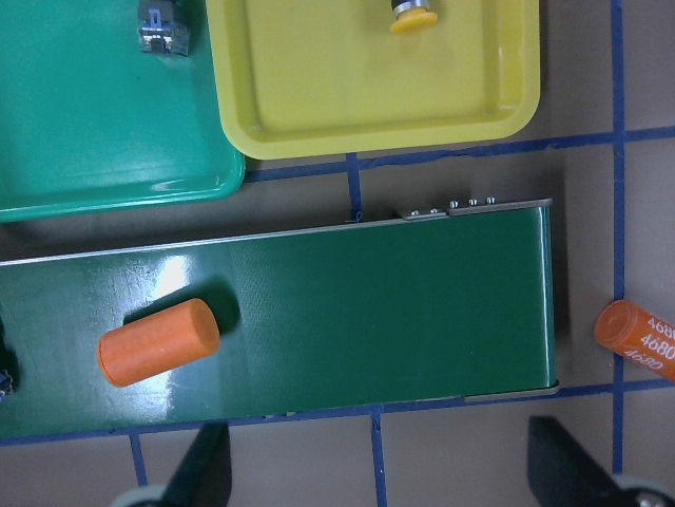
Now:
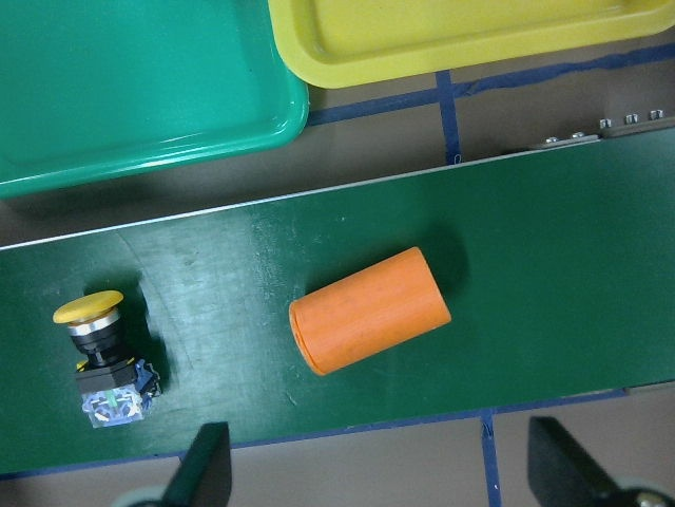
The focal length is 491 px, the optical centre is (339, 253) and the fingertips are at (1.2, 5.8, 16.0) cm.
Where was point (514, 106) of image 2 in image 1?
[403, 179]
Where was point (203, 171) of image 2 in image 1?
[159, 213]
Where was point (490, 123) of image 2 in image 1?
[385, 190]
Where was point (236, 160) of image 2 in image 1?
[186, 206]
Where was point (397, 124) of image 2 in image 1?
[314, 186]
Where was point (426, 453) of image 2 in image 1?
[327, 441]
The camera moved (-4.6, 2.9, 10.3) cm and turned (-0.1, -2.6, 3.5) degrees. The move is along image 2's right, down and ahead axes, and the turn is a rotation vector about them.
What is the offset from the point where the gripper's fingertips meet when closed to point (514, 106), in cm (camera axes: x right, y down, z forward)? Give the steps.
Same point in image 1: (403, 179)
Lens distortion: small
Without the rotation = (403, 179) rotated by (0.1, 2.6, -3.5) degrees = (421, 173)
Parallax in x = 421 - 514 = -93 px
Pixels from centre = 421 - 339 = 82 px
Depth = (focal length * move right - pixels from centre * move ahead) / parallax = (491 * (-4.6) - 82 * 10.3) / (-93) = (-2258.6 - 844.6) / (-93) = -3103.2 / (-93) = 33.4 cm
Right of the camera = (x - centre x) * depth / focal length = (514 - 339) * 33.4 / 491 = 11.9 cm
Down from the camera = (y - centre y) * depth / focal length = (106 - 253) * 33.4 / 491 = -10.0 cm
From the fingertips = (right, down, depth) - fingertips = (11.9, -10.0, 33.4) - (1.2, 5.8, 16.0) = (10.7, -15.8, 17.4) cm
Would closing now pinch that exact spot? no
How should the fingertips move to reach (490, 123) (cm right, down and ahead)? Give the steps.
Same point in image 1: (385, 190)
Lens distortion: small
Without the rotation = (385, 190) rotated by (0.1, 2.6, -3.5) degrees = (404, 185)
Parallax in x = 404 - 490 = -86 px
Pixels from centre = 404 - 339 = 65 px
Depth = (focal length * move right - pixels from centre * move ahead) / parallax = (491 * (-4.6) - 65 * 10.3) / (-86) = (-2258.6 - 669.5) / (-86) = -2928.1 / (-86) = 34.0 cm
Right of the camera = (x - centre x) * depth / focal length = (490 - 339) * 34.0 / 491 = 10.5 cm
Down from the camera = (y - centre y) * depth / focal length = (123 - 253) * 34.0 / 491 = -9.0 cm
From the fingertips = (right, down, depth) - fingertips = (10.5, -9.0, 34.0) - (1.2, 5.8, 16.0) = (9.3, -14.8, 18.0) cm
Would closing now pinch that exact spot? no
